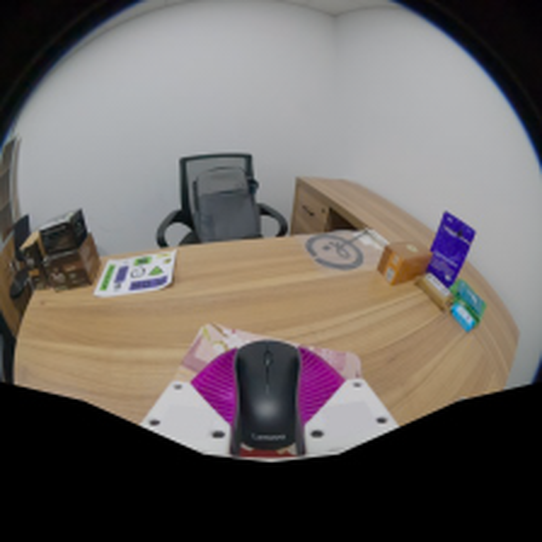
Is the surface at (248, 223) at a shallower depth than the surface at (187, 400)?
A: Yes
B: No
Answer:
B
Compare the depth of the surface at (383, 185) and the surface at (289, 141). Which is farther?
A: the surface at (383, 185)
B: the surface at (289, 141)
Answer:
B
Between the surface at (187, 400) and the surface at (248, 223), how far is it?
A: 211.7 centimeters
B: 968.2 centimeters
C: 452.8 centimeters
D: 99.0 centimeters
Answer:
D
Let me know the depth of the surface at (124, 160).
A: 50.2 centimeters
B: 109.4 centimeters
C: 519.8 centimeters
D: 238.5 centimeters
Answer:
B
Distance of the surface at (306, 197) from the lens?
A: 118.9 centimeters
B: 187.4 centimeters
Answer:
A
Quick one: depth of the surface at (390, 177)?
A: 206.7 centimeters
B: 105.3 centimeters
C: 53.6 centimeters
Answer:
B
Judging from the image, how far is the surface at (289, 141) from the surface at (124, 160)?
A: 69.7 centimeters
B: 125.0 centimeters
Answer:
B
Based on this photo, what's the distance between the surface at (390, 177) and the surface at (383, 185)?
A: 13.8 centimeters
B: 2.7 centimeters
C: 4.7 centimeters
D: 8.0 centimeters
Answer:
D
